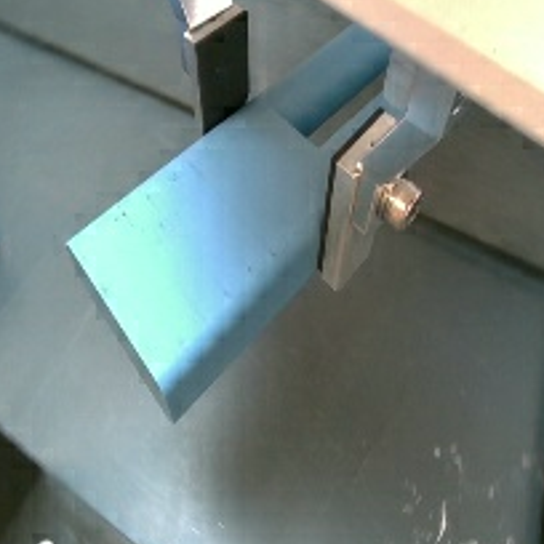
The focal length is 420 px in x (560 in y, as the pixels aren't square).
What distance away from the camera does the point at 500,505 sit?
19.9 cm

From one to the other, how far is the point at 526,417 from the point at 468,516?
2.15 inches

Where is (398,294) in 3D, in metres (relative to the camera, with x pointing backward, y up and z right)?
(-0.253, -0.010, 0.076)

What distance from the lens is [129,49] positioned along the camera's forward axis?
0.336 metres

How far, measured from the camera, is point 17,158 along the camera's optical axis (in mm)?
309

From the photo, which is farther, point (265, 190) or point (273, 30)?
point (273, 30)

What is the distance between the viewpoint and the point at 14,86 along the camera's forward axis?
0.349 meters

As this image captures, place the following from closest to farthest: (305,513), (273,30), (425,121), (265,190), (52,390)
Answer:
(425,121)
(265,190)
(305,513)
(52,390)
(273,30)

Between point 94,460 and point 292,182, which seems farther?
point 94,460

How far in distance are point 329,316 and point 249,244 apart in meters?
0.131

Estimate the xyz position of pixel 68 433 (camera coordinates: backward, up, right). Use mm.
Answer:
(-214, -64, -108)

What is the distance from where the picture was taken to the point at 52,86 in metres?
0.349

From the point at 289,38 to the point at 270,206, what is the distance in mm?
190

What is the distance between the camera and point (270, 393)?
0.739 feet

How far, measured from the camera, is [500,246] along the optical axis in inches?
10.17

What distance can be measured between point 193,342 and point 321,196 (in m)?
0.054

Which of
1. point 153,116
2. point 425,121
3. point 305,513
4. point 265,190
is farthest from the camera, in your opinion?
point 153,116

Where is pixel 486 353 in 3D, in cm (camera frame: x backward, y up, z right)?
(-23.6, -3.4, 12.0)

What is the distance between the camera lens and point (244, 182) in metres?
0.135

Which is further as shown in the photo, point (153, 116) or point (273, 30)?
point (153, 116)

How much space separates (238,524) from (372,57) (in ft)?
0.558

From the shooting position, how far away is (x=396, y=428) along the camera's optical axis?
0.217 m

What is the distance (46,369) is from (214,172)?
15.9 cm
